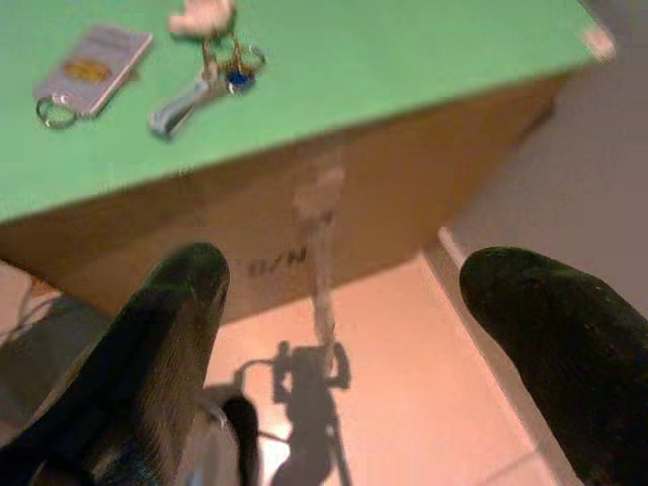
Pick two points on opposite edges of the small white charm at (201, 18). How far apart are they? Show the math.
Physical size ≈ 4.2 cm
Edges: (168, 18), (231, 18)
Size in the image = 231 - 168 = 63 px
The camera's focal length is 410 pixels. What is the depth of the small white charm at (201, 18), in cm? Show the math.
Depth = focal length × physical size / size in the image = 410 × 4.2 / 63 = 27.3 cm
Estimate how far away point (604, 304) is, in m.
0.067
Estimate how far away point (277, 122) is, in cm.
25.6
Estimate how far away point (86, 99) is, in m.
0.254
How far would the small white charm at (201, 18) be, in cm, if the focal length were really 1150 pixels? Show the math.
Depth = focal length × physical size / size in the image = 1150 × 4.2 / 63 = 76.7 cm
